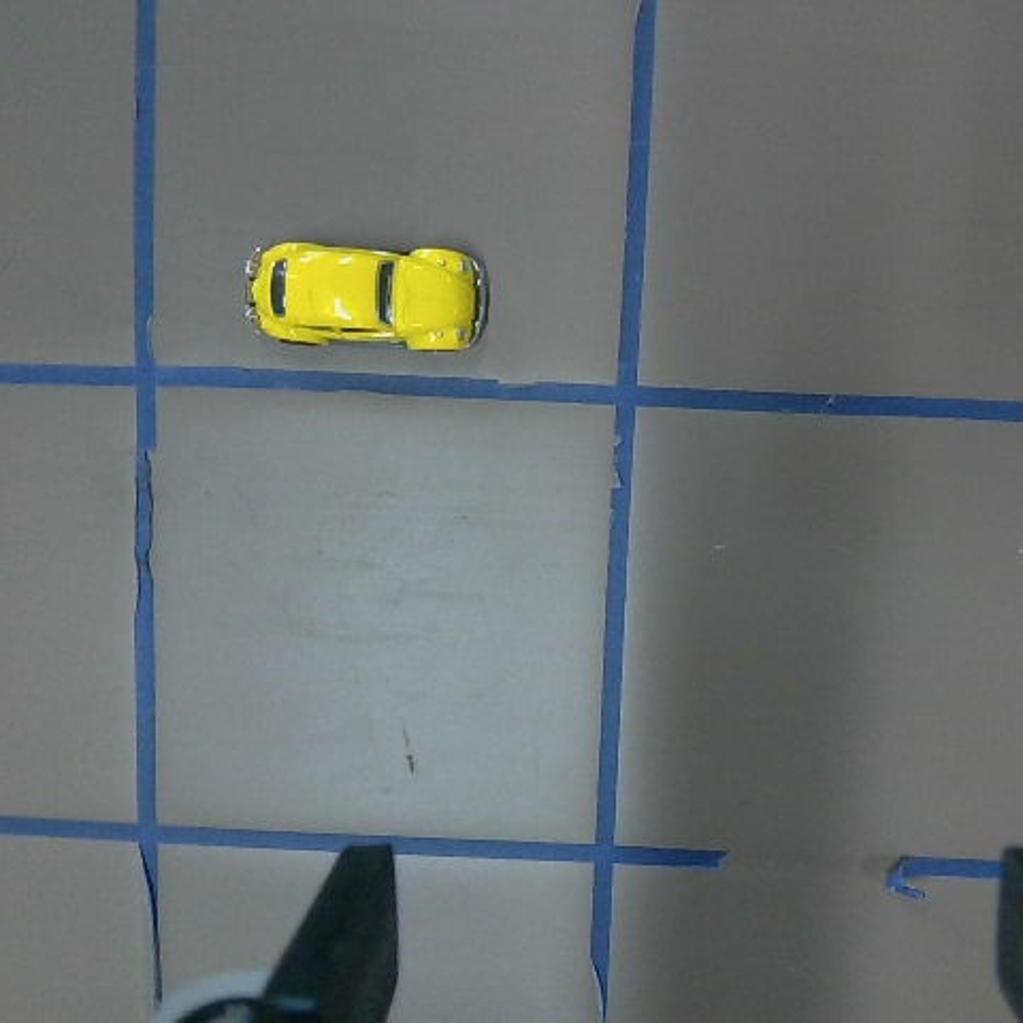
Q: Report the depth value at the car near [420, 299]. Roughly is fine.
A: Approximately 18 inches
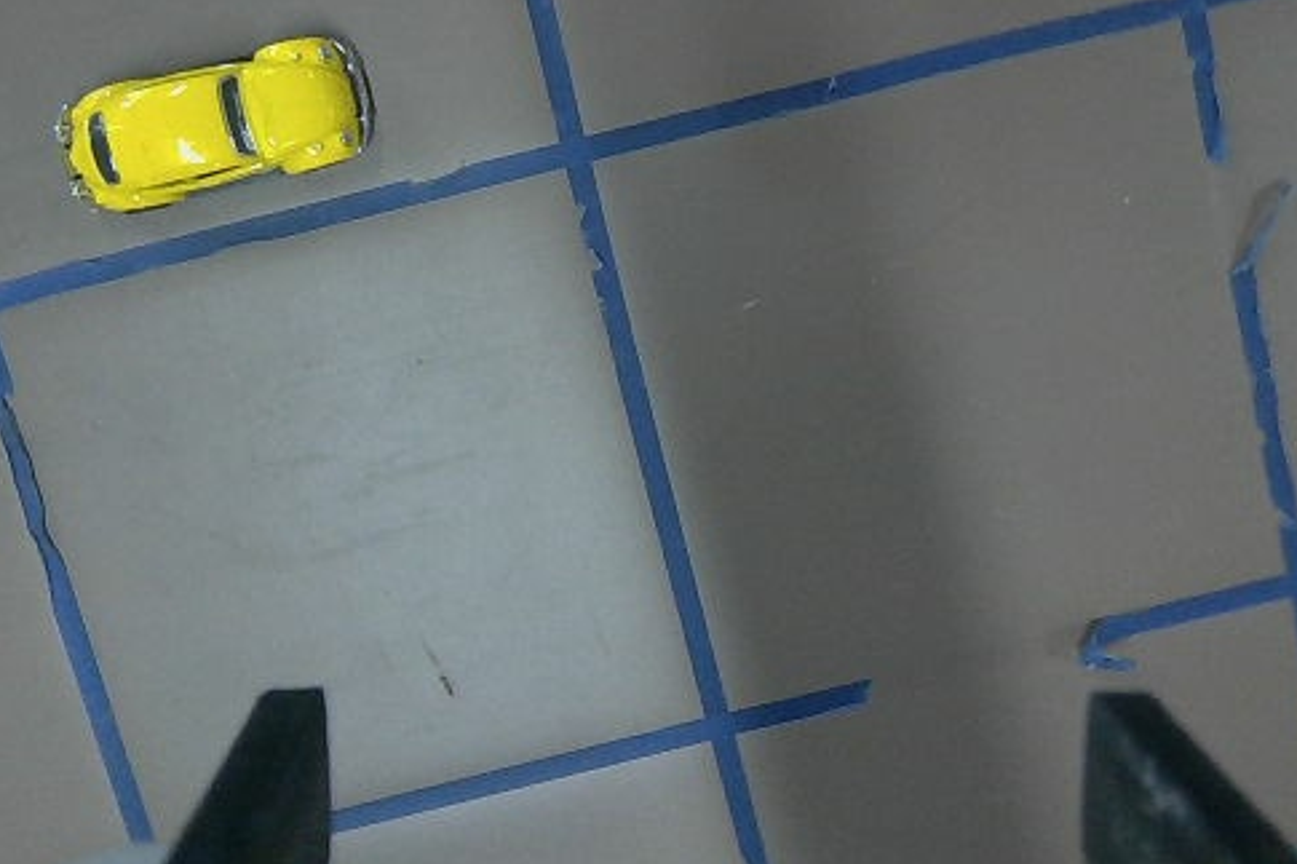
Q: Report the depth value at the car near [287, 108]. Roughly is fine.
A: Approximately 17 inches
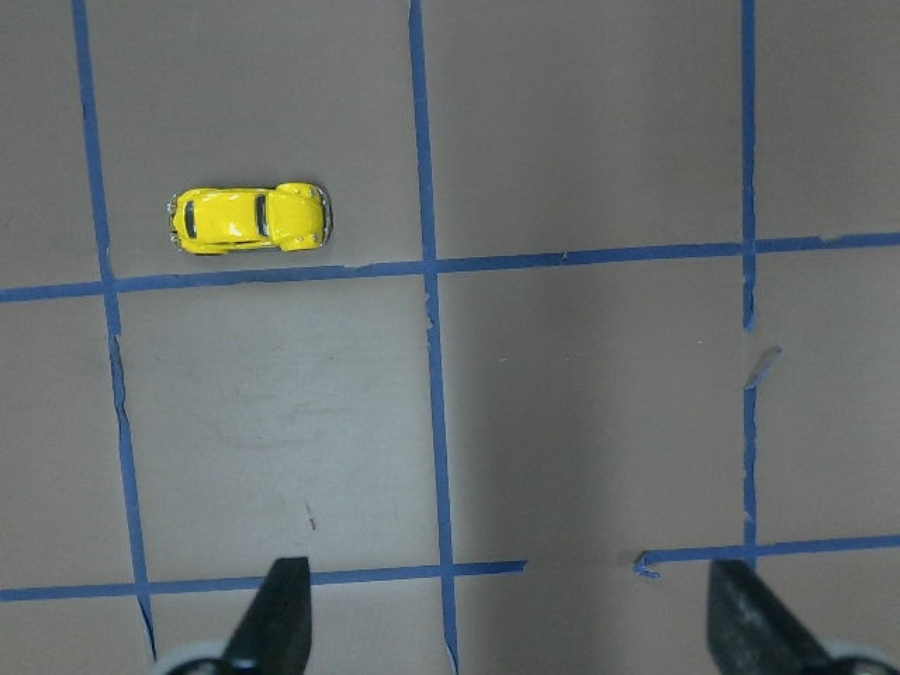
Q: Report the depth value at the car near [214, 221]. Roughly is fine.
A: Approximately 18 inches
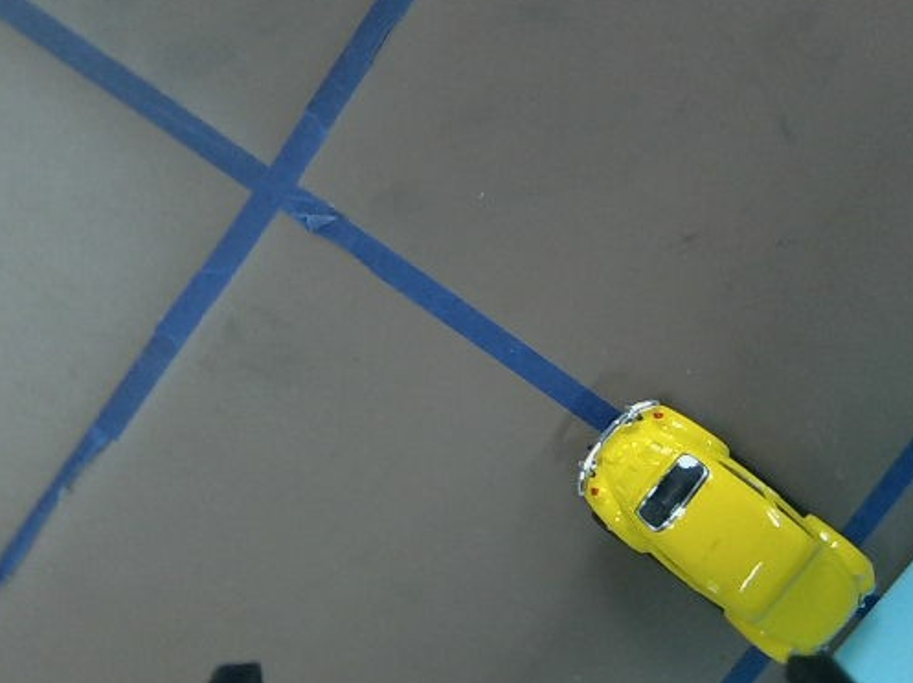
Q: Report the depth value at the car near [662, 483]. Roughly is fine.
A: Approximately 10 inches
